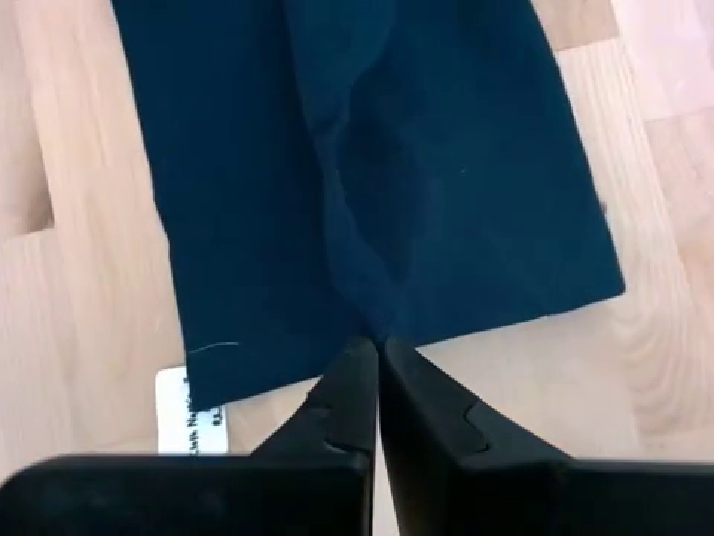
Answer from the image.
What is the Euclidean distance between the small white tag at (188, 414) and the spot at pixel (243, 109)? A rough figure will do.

17 centimeters

